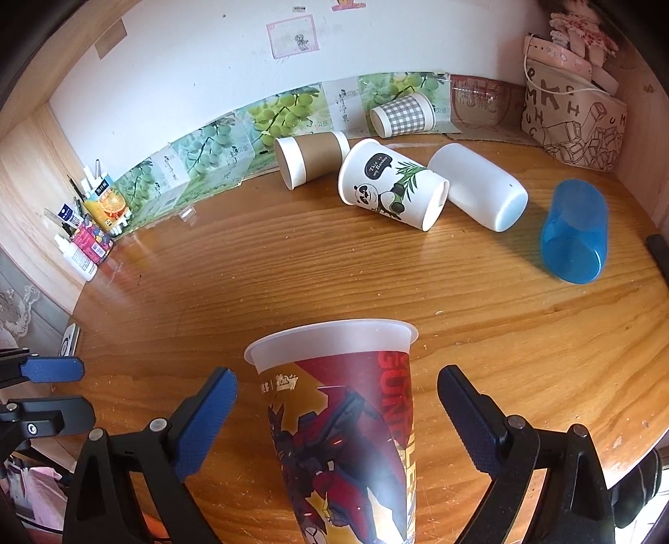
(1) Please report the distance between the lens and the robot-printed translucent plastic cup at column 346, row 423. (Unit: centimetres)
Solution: 8.4 cm
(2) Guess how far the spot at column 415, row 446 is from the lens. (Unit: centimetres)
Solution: 13.5 cm
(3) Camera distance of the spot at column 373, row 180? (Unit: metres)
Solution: 0.202 m
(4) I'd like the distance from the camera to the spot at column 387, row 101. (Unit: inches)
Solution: 13.3 in
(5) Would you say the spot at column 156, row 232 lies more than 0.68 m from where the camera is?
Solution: no
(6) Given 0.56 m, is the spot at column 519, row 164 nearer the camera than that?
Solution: yes
